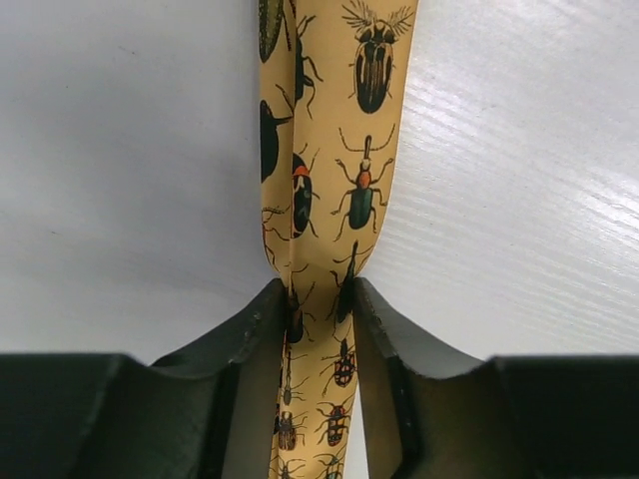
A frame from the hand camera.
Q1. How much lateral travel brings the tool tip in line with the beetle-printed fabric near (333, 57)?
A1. 4 millimeters to the right

